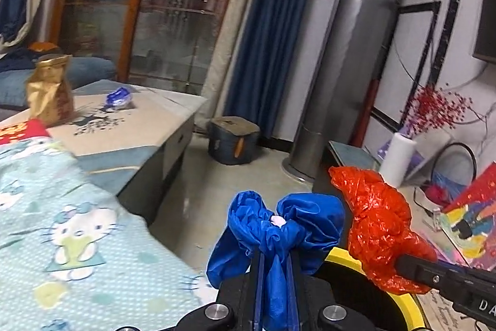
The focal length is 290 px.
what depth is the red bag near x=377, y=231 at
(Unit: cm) About 19.7 cm.
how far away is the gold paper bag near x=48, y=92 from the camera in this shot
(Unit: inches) About 28.9 in.
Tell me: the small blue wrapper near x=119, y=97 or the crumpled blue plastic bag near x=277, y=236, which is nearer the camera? The crumpled blue plastic bag.
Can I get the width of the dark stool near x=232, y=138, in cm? About 32.3 cm.
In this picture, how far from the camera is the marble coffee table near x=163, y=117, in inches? About 44.3 in.
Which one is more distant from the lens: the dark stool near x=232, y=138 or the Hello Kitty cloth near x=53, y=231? The dark stool.
